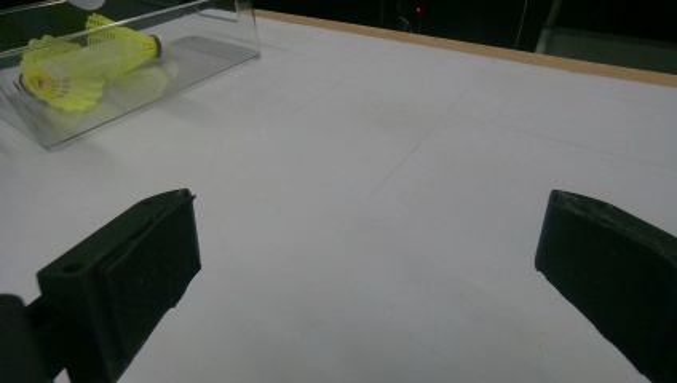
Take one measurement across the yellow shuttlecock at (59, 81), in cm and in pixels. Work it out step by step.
True size ≈ 5.0 cm
Edges: (52, 104), (72, 43)
Apparent size = √((72 - 52)² + (104 - 43)²) = 64 px
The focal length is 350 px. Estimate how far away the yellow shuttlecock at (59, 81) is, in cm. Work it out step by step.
Depth = focal length · true size / apparent size = 350 · 5.0 / 64 = 27.3 cm
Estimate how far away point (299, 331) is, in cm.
16.1
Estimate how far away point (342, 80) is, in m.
0.367
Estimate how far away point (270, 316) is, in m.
0.166
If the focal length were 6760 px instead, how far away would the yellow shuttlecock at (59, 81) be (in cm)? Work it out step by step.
Depth = focal length · true size / apparent size = 6760 · 5.0 / 64 = 528.1 cm
